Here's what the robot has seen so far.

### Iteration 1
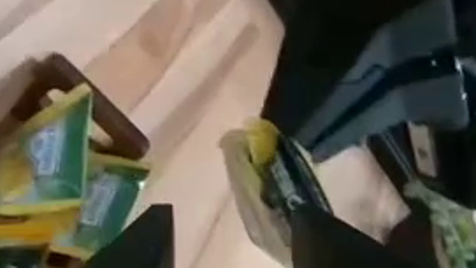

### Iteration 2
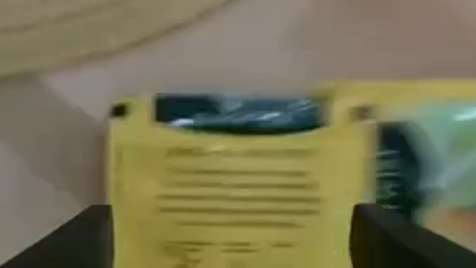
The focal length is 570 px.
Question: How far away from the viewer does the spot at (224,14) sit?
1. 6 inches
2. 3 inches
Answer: 1

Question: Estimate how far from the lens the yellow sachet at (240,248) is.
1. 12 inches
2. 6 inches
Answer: 2

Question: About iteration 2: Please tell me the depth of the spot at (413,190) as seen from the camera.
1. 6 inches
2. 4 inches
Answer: 1

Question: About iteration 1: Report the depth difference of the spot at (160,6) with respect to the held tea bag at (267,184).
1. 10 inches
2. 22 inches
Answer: 1

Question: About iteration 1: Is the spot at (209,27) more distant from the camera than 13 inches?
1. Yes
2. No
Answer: 1

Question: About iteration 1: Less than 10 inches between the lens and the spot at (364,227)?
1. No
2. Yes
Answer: 1

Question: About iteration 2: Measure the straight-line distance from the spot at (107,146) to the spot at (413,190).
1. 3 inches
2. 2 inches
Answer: 1

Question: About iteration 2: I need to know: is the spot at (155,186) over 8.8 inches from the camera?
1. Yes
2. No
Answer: 2

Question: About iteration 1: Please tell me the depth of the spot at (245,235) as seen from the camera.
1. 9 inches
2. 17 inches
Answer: 2

